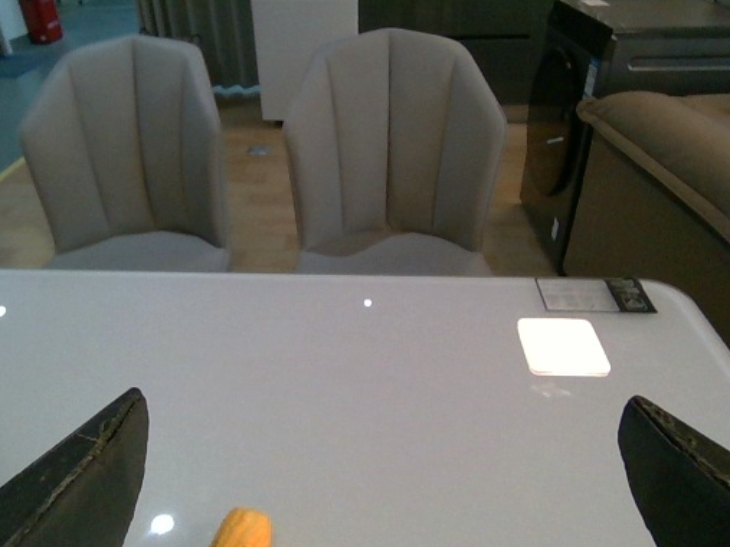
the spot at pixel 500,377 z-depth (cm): 63
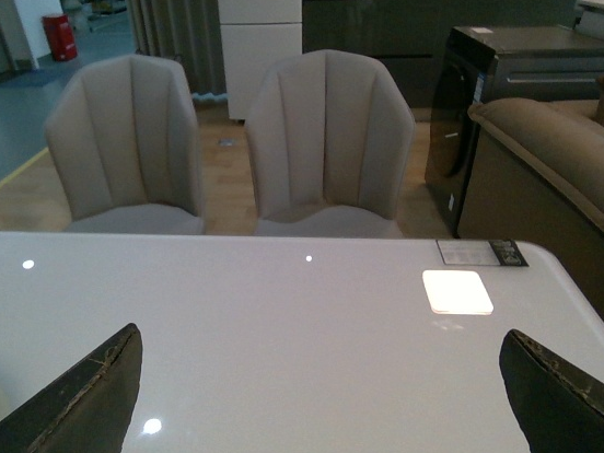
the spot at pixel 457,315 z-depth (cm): 62
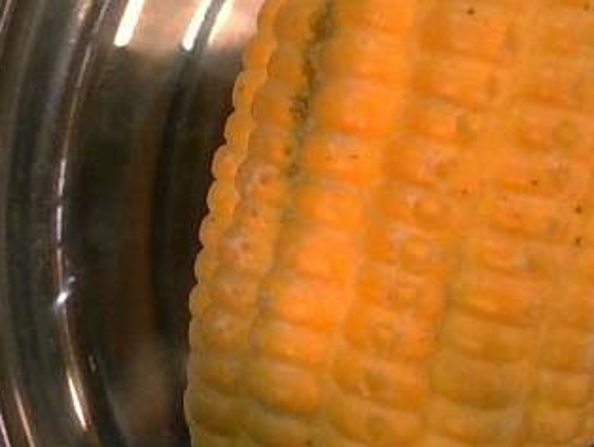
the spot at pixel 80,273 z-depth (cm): 19
